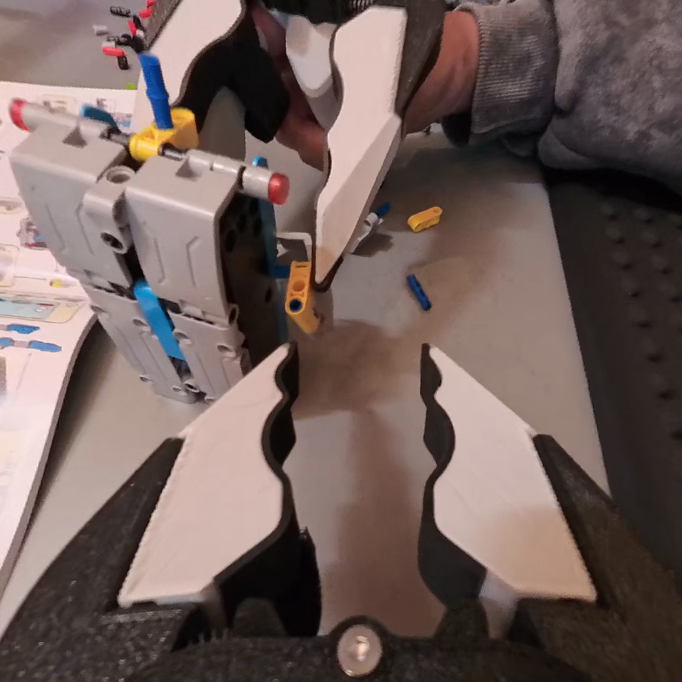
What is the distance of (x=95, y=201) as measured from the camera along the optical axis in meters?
0.110

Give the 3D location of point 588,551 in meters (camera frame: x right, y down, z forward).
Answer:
(0.041, 0.035, 0.062)

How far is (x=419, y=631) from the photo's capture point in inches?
5.80

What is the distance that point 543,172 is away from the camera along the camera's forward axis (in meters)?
0.314

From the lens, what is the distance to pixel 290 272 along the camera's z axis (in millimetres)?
152

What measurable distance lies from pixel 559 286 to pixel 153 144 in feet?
0.760

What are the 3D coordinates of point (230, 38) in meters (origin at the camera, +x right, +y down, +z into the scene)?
(-0.039, -0.109, 0.166)

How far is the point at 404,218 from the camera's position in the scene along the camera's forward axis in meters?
0.279

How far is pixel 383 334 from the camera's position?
0.226 metres

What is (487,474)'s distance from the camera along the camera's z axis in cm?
7.8

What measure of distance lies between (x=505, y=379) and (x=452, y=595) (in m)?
0.163

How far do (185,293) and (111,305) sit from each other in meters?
0.036

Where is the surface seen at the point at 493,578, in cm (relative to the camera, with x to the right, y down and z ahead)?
(2.4, 3.8, 5.9)

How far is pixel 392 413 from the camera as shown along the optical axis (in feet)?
0.657

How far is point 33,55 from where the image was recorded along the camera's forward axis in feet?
1.163
